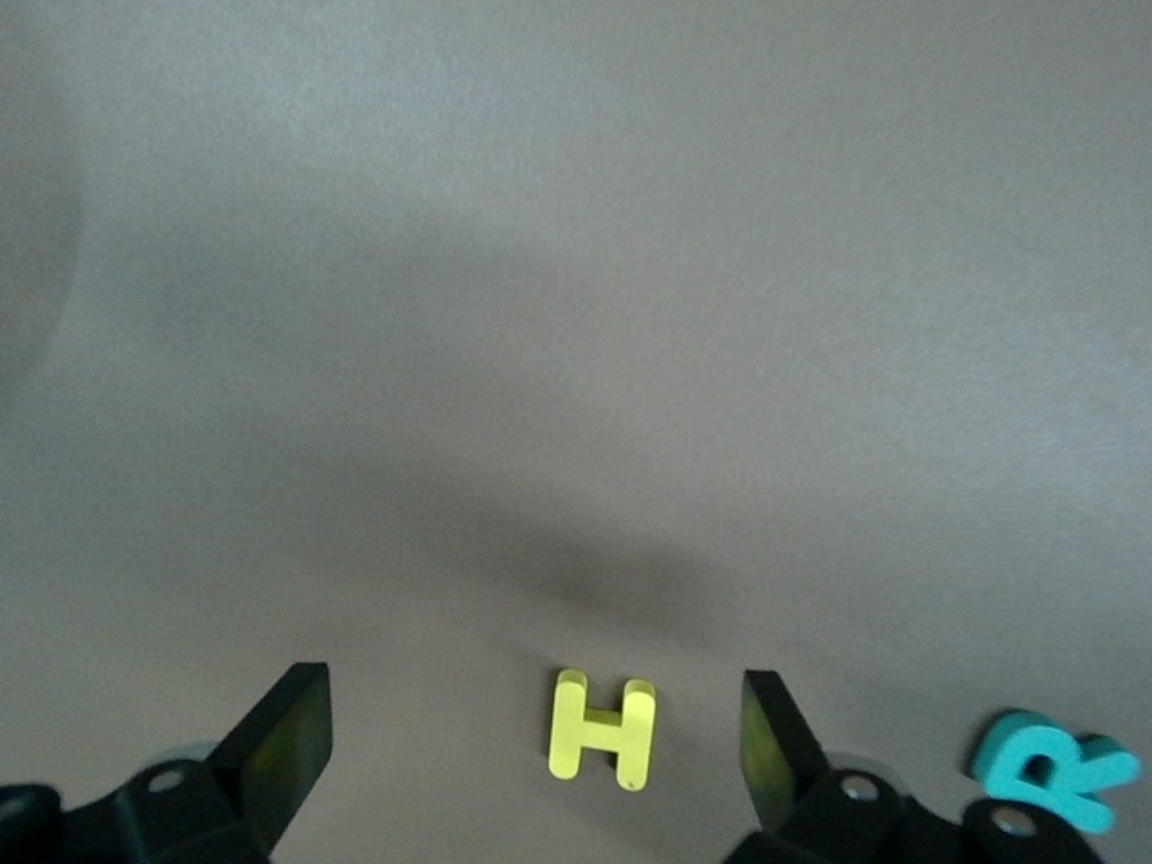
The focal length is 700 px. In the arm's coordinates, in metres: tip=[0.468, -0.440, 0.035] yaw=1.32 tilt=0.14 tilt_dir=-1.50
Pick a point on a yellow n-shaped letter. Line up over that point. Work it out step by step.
Yellow n-shaped letter: at (582, 728)
Where the gripper would land: (565, 630)
Error right in the picture ≈ 0.005 m
Error up in the picture ≈ -0.025 m
Picture right, in the arm's axes = (cos(yaw), sin(yaw)) = (cos(1.32), sin(1.32)) = (0.248, 0.969)
Picture up, in the arm's axes = (-sin(yaw), cos(yaw)) = (-0.969, 0.248)
Move = error right × picture right + error up × picture up = 0.005 × (0.248, 0.969) + (-0.025) × (-0.969, 0.248) = (0.025, -0.001) m
Target = tip + move = (0.468, -0.440) + (0.025, -0.001) = (0.493, -0.441) m
Length of the move = √(0.025² + (-0.001)²) = 0.025 m
Lined up already (within 0.02 m)? 0.025 ≥ 0.02, so no
